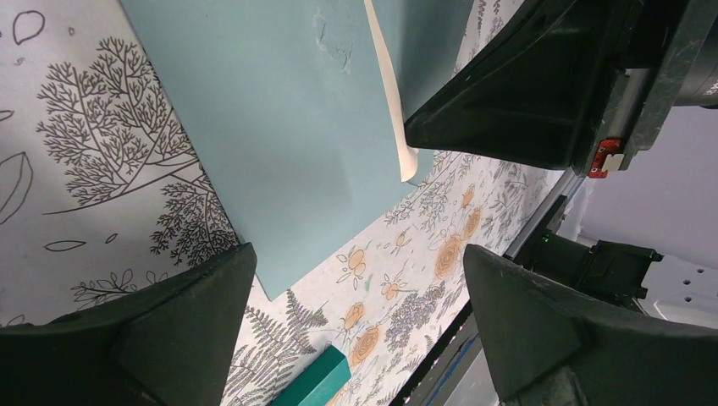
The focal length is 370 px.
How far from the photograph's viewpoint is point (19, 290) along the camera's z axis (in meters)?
0.099

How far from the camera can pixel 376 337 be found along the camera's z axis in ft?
0.882

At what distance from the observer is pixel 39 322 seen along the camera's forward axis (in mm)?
105

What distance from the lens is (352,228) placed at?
0.201 metres

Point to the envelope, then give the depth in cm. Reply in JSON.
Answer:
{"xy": [289, 127], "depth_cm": 14.6}

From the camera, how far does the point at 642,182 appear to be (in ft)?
2.229

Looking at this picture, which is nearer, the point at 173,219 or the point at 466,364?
the point at 173,219

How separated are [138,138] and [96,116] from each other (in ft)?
0.039

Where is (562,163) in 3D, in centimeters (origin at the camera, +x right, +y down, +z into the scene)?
(9.5, -2.0, 17.0)

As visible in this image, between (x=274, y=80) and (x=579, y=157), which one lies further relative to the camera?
(x=579, y=157)

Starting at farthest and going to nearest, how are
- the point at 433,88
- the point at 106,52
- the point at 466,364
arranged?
the point at 466,364 → the point at 433,88 → the point at 106,52

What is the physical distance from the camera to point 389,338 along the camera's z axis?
286mm

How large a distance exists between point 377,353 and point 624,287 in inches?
12.64

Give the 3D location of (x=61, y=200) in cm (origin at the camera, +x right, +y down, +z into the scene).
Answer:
(-8.3, -0.2, 9.9)

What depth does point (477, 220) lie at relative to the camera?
33.9 cm

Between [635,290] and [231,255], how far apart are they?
1.493ft

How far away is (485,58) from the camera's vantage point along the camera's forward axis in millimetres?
166

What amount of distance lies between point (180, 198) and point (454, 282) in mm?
280
